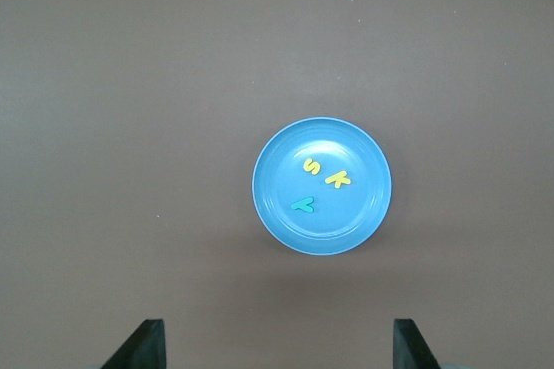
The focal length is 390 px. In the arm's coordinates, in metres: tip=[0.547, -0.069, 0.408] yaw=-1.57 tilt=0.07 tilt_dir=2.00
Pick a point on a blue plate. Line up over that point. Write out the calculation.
Blue plate: pixel (320, 174)
Where the gripper would land: (316, 190)
Error right in the image ≈ 0.006 m
Error up in the image ≈ 0.024 m
Image right, in the arm's axes = (cos(yaw), sin(yaw)) = (cos(-1.57), sin(-1.57)) = (0.001, -1.000)
Image up, in the arm's axes = (-sin(yaw), cos(yaw)) = (1.000, 0.001)
Move = error right * image right + error up * image up = 0.006 * (0.001, -1.000) + 0.024 * (1.000, 0.001) = (0.024, -0.006) m
Goal = tip + move = (0.547, -0.069) + (0.024, -0.006) = (0.571, -0.075) m
Length of the move = sqrt(0.024^2 + (-0.006)^2) = 0.025 m
Already lined up (within 0.02 m)? 0.025 >= 0.02, so no
